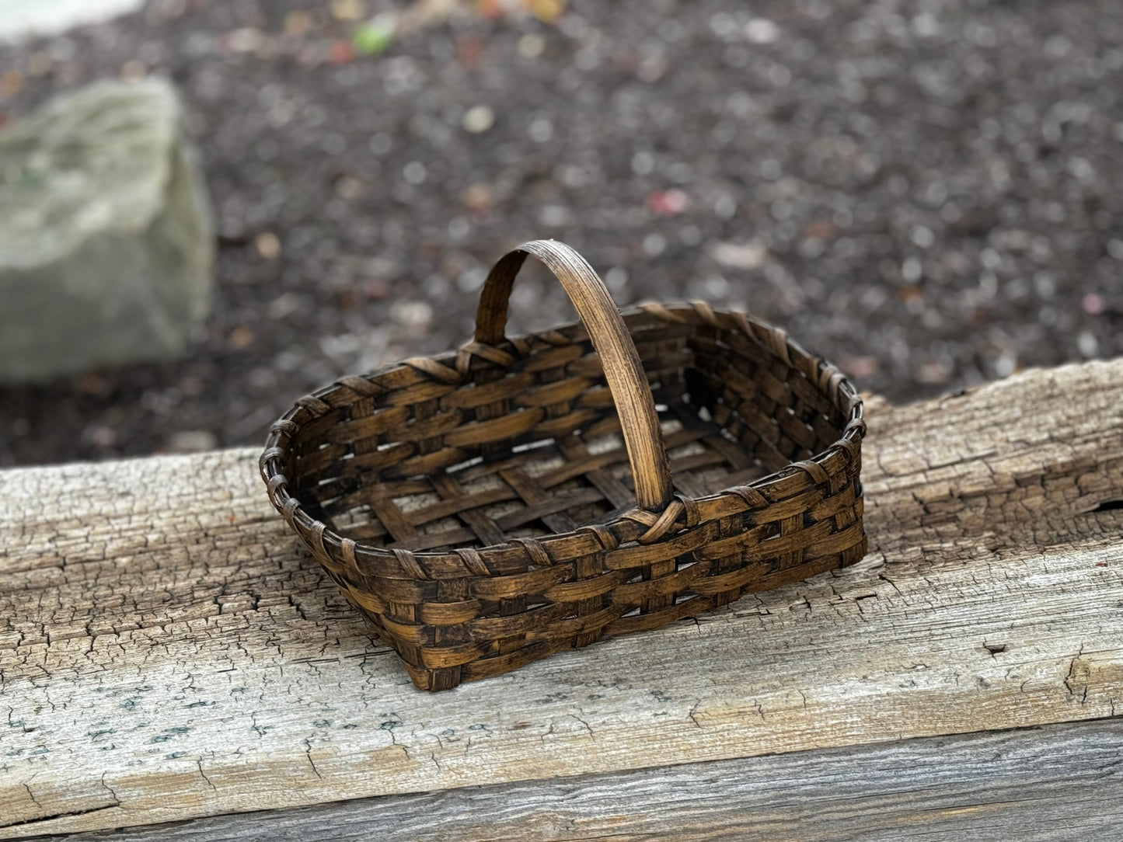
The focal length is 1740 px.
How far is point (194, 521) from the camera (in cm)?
87.9
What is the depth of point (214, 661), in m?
0.781
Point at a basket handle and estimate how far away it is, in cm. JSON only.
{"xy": [605, 346], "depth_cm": 72.8}
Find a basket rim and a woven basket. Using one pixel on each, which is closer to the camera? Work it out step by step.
Basket rim: at (622, 521), depth: about 72.6 cm
Woven basket: at (552, 483), depth: about 87.7 cm
Comparison: 72.6 < 87.7
Closer to the camera: basket rim
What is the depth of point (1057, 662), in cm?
75.9
